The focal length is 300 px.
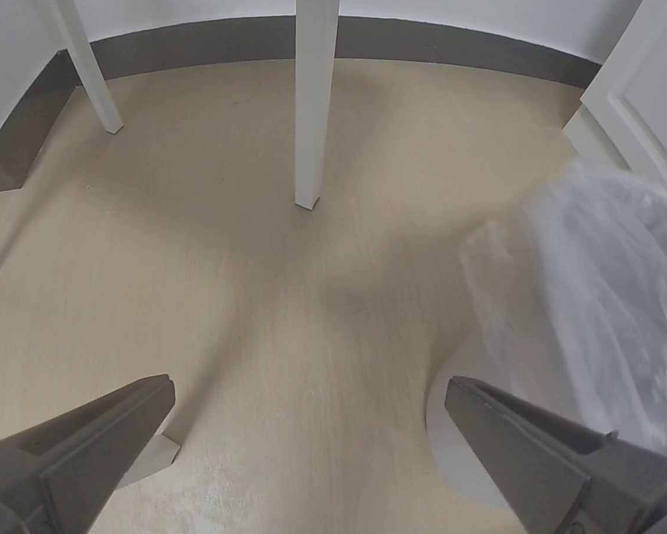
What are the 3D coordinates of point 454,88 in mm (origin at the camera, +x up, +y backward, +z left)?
(366, -548, -263)

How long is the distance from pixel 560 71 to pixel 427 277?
30.22 inches

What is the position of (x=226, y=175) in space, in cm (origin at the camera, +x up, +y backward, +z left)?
(12.8, -39.7, 15.1)

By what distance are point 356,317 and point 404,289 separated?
68 mm

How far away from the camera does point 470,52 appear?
1.828 ft

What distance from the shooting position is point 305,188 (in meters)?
0.355

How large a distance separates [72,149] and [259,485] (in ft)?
1.882

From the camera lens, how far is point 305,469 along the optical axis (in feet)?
0.896

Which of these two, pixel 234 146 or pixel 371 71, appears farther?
pixel 371 71

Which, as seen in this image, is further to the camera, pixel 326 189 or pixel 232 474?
pixel 326 189

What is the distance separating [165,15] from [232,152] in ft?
1.067

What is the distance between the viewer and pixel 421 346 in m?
0.338

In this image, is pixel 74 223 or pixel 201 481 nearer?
pixel 201 481

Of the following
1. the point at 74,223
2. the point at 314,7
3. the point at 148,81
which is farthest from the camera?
the point at 148,81

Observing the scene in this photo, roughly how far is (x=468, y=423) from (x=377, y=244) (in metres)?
0.307

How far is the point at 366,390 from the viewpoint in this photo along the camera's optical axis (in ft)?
1.025

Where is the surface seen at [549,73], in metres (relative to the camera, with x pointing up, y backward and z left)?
(0.495, -0.612, -0.596)

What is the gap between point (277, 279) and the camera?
1.140ft

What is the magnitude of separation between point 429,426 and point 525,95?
2.384 feet

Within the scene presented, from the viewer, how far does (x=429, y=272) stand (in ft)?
1.232

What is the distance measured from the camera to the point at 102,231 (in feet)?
1.112

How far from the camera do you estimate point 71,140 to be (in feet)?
1.279

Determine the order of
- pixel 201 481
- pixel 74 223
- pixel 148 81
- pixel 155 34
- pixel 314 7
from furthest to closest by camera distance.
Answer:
pixel 148 81 > pixel 155 34 > pixel 74 223 > pixel 201 481 > pixel 314 7
